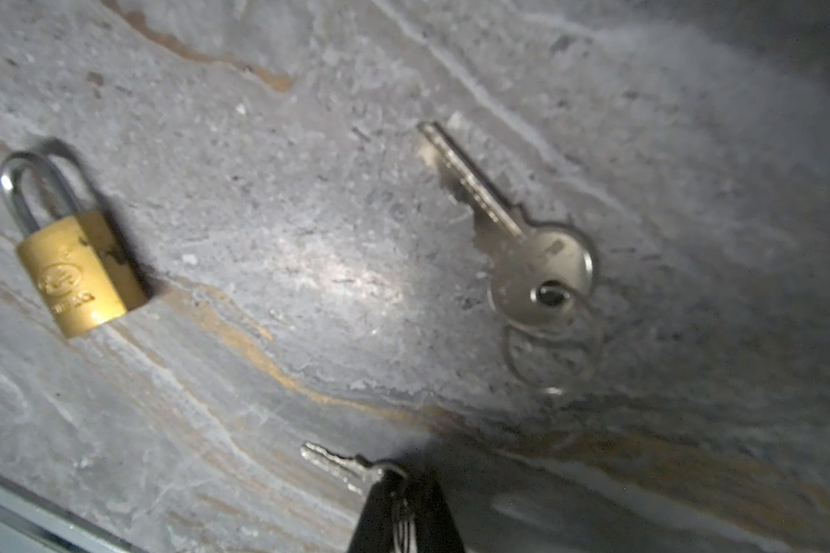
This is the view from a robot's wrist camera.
1. For the brass padlock, is its width over 4 cm?
no
